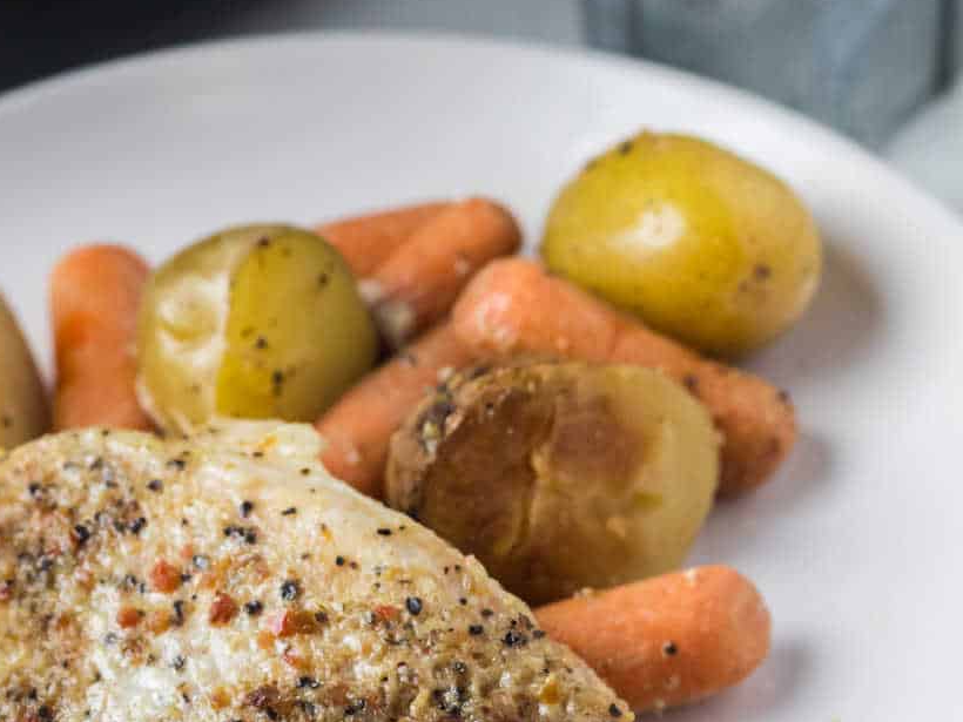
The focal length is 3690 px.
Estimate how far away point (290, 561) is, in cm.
49.2
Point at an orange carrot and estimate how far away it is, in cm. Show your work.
Pixel: (621, 338)
Edge pixels: (473, 283), (794, 440)
Apparent size = √((794 - 473)² + (440 - 283)²) = 357 px
True size ≈ 5.4 cm
Distance from the camera = focal length × true size / apparent size = 3690 × 5.4 / 357 = 55.8 cm
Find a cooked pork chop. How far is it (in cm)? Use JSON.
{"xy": [209, 710], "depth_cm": 48.3}
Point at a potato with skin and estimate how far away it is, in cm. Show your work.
Pixel: (560, 473)
Edge pixels: (386, 461), (716, 483)
Apparent size = √((716 - 386)² + (483 - 461)²) = 331 px
True size ≈ 4.7 cm
Distance from the camera = focal length × true size / apparent size = 3690 × 4.7 / 331 = 52.4 cm
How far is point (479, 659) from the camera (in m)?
0.482
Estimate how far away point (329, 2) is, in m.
0.711
